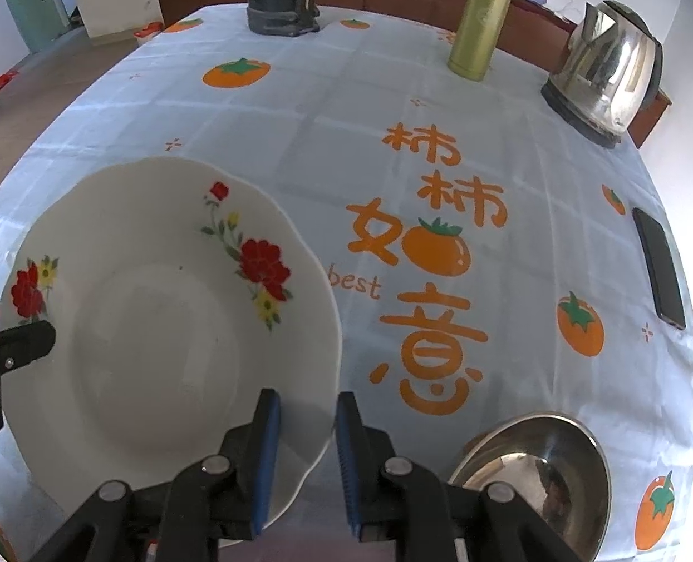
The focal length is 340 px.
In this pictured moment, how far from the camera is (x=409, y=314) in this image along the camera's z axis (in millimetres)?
232

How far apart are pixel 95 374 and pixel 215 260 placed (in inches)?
3.35

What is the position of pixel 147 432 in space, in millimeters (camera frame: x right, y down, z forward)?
(-89, 68, 124)

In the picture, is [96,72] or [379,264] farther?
[96,72]

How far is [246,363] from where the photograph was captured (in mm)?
134

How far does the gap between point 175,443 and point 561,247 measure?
341 mm

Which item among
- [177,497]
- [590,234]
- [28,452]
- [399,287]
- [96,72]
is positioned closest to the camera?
[177,497]

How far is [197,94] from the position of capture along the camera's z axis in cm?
34.5

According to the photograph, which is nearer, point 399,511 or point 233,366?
point 399,511

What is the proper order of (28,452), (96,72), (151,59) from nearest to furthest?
(28,452)
(151,59)
(96,72)

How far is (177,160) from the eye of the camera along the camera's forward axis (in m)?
0.126

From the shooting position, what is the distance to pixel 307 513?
16.5 cm

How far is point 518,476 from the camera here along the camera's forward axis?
0.156m

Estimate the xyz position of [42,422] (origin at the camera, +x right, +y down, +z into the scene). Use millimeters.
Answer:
(-148, 67, 106)

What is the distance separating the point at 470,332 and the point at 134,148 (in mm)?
366

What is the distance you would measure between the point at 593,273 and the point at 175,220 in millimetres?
349

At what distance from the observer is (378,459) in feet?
0.263

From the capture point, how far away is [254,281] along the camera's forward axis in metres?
0.133

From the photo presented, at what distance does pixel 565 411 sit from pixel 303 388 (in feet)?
0.707

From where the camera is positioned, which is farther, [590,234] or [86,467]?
[590,234]

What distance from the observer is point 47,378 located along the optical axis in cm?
11.7

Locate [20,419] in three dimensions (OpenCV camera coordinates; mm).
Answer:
(-158, 64, 98)

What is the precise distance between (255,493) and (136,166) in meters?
0.139
